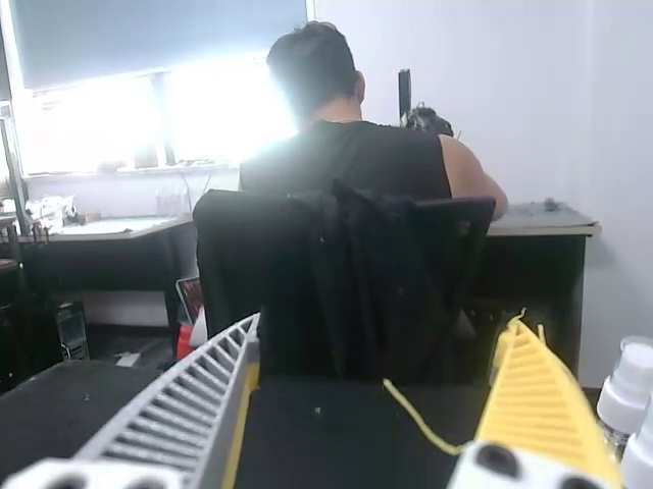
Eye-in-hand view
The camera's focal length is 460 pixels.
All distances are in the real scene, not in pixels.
Distance of point column 545, row 208 relative to point column 588, row 93?
approx 1.2 feet
I'm trying to figure out if point column 242, row 137 or point column 545, row 208 is closer to the camera. Which?
It's point column 545, row 208.
Depth of point column 588, row 93 from the viewer?
The camera is 4.7 feet from point column 588, row 93.
Please report the distance between the lens and point column 430, row 411.
Roughly 1.6 feet.
Is point column 81, row 195 less than 6 feet away from where the picture was taken?
No.
Compute the depth of point column 564, row 206 in camera coordinates.
4.9 feet.
Give me the range from the camera to point column 111, row 391.
Estimated at 1.8 feet.
